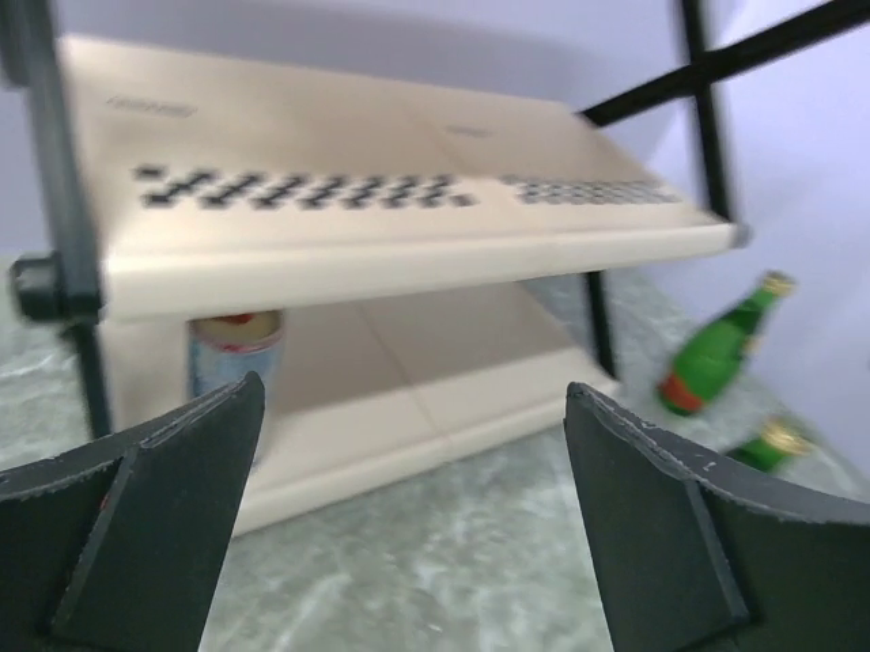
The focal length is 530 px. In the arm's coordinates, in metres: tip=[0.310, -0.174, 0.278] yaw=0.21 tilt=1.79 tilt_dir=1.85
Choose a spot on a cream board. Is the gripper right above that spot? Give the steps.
Cream board: pixel (445, 186)
Where the gripper would land: (381, 469)
Offset right in the picture ≈ 0.018 m
Offset up in the picture ≈ 0.215 m
Picture right, in the arm's axes = (cos(yaw), sin(yaw)) = (cos(0.21), sin(0.21)) = (0.978, 0.208)
Picture up, in the arm's axes = (-sin(yaw), cos(yaw)) = (-0.208, 0.978)
Move = offset right × picture right + offset up × picture up = 0.018 × (0.978, 0.208) + 0.215 × (-0.208, 0.978) = (-0.027, 0.214) m
New position = tip + move = (0.310, -0.174) + (-0.027, 0.214) = (0.283, 0.040) m
Distance to move = √((-0.027)² + 0.214²) = 0.216 m
Lined up (within 0.02 m)? 0.216 ≥ 0.02, so no
